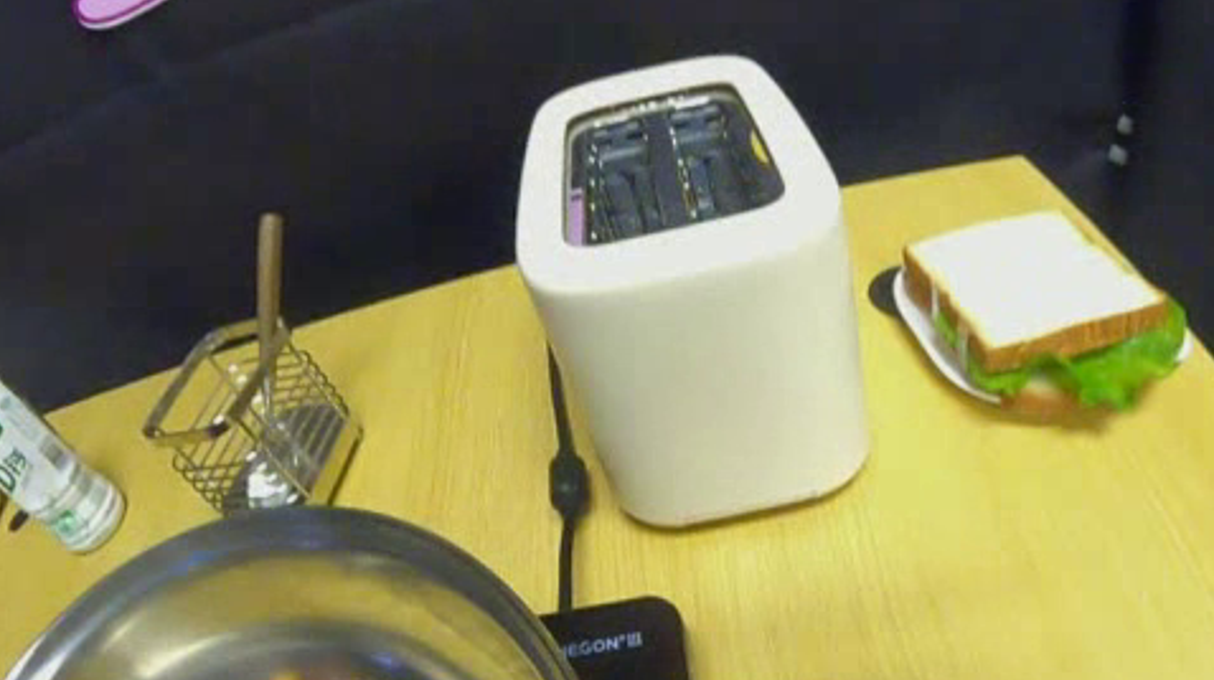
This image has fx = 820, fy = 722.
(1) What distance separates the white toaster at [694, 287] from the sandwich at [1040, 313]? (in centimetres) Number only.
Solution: 18.8
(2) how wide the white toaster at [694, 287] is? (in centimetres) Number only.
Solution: 11.3
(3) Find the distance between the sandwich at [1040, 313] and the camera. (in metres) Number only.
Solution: 0.363
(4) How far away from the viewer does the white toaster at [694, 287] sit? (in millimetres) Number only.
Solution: 279
